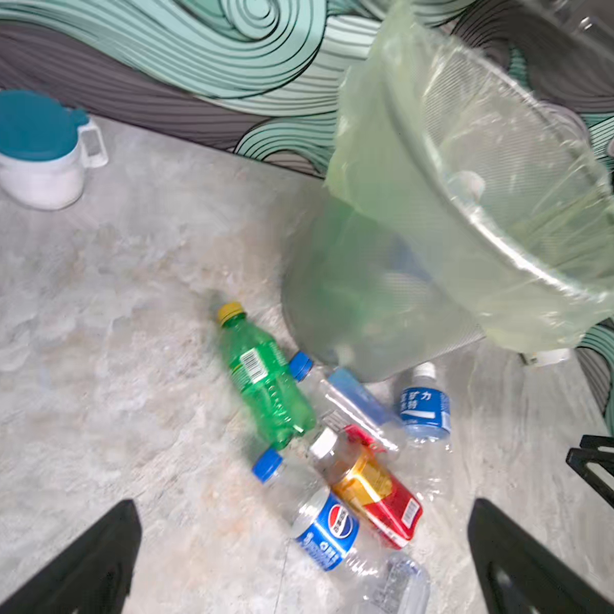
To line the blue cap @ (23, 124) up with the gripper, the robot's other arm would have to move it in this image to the right.
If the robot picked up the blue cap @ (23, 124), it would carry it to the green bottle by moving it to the right in the frame.
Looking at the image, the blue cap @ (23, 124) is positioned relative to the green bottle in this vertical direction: up.
